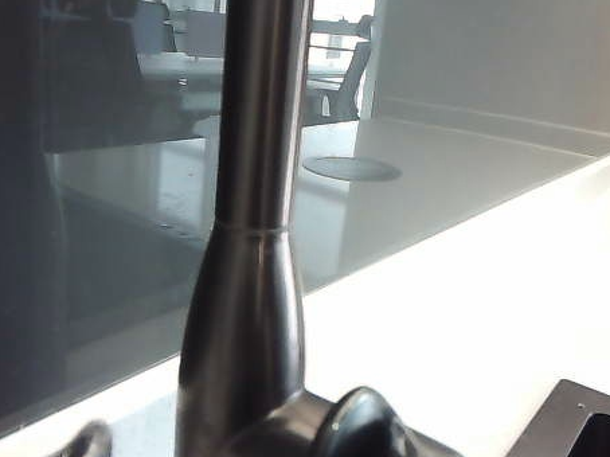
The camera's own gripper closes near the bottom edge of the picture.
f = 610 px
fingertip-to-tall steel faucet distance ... 3.2 inches
